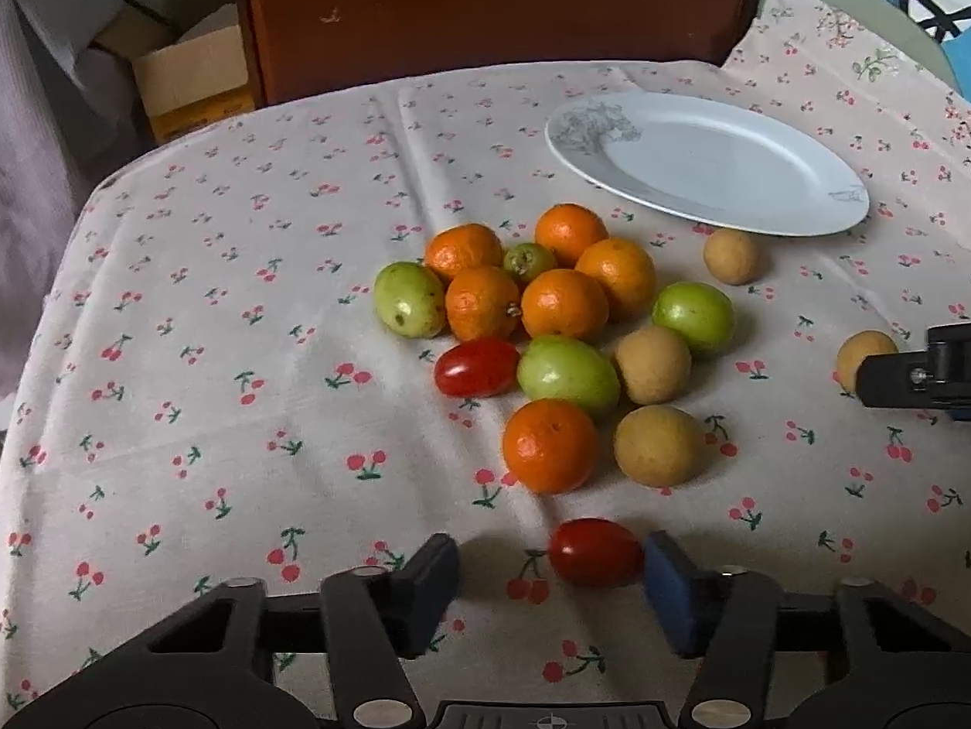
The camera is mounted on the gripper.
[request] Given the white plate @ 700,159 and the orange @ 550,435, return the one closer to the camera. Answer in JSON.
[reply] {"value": "orange"}
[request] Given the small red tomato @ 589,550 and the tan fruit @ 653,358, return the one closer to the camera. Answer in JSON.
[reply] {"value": "small red tomato"}
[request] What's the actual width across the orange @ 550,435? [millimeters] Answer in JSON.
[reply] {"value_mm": 29}
